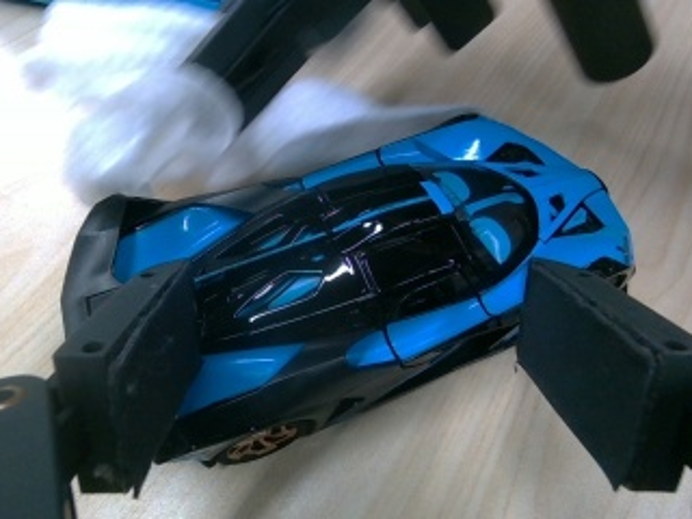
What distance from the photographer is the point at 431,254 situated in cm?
10.3

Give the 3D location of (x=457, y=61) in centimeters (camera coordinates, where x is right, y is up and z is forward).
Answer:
(4.8, 8.6, 20.6)

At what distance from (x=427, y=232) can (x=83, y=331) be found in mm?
70

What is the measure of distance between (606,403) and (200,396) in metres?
0.066

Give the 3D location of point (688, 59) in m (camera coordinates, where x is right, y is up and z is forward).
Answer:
(0.147, 0.086, 0.212)

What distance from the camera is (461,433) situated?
0.382 ft

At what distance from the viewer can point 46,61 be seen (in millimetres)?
117

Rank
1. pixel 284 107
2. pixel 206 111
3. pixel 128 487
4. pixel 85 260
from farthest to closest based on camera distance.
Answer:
pixel 284 107 → pixel 206 111 → pixel 85 260 → pixel 128 487

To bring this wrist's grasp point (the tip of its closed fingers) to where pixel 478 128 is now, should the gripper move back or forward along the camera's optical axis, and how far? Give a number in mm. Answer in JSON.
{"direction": "forward", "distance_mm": 21}

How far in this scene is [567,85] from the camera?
0.199 meters

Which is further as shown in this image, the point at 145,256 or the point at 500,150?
the point at 500,150

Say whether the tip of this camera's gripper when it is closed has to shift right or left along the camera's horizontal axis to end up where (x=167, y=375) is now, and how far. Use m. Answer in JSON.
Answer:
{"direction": "left", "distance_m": 0.030}

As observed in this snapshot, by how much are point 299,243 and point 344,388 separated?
0.031m

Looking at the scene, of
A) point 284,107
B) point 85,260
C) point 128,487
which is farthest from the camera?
point 284,107

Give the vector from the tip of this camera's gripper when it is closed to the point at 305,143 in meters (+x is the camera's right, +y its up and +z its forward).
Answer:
(-0.017, 0.049, 0.060)

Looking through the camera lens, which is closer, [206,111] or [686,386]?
[686,386]

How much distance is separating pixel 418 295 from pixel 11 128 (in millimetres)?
173

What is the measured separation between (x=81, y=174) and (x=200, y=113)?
3.3 cm

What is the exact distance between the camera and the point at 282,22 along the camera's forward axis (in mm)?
116

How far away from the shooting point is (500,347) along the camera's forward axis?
0.106 m

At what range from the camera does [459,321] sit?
0.102m

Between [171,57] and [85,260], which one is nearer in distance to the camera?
[85,260]

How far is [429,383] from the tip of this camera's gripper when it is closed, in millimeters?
34

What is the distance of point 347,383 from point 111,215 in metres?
0.061

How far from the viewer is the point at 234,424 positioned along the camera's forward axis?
80mm

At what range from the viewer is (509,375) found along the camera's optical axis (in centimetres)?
12.5

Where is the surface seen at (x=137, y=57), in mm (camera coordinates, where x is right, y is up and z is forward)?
(-53, 52, 115)
